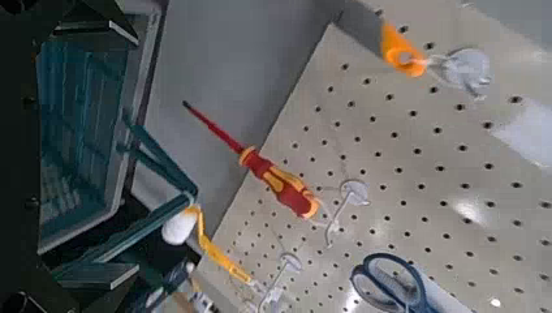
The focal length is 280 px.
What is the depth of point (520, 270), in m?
0.292
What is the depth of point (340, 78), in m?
0.313
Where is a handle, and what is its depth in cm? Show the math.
Pixel: (293, 196)
Opposite edges: (246, 148), (313, 213)
Size in the image = sqrt((313 - 246)^2 + (213 - 148)^2) = 93 px
True size ≈ 9.8 cm
Depth = focal length * true size / size in the image = 280 * 9.8 / 93 = 29.5 cm
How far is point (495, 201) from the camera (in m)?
0.281
